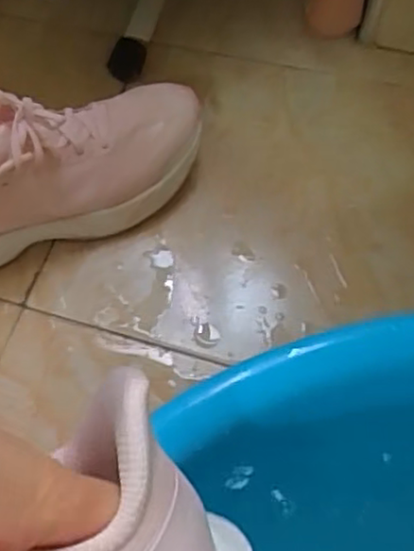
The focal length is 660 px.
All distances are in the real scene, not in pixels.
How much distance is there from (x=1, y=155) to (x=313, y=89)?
30.0cm

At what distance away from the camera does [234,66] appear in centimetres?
62.1

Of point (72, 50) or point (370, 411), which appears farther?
point (72, 50)

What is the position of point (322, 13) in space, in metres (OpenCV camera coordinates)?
(0.110, -0.249, 0.610)

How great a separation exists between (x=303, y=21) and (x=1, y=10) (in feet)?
1.022

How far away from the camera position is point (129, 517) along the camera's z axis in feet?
0.656

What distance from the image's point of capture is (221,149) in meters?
0.575

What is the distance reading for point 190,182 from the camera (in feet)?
1.791

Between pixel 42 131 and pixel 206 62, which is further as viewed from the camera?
pixel 206 62

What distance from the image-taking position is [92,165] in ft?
1.598

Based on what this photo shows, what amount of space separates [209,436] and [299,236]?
0.897 ft

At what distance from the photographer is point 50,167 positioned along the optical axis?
462 millimetres

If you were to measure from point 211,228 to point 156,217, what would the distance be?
4.6 centimetres

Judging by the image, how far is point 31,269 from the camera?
0.517 meters

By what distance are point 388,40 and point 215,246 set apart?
0.276 metres

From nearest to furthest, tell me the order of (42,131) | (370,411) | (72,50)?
(370,411), (42,131), (72,50)

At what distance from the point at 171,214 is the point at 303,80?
0.190 metres

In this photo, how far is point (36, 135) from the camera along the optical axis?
457 millimetres

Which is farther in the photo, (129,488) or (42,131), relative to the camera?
(42,131)

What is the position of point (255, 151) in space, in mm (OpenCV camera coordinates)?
(42, -110, 574)

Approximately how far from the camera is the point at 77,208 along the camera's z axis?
49.7cm

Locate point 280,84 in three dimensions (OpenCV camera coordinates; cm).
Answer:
(6.8, -17.8, 60.2)

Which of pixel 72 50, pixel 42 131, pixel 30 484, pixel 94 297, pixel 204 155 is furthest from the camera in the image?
pixel 72 50
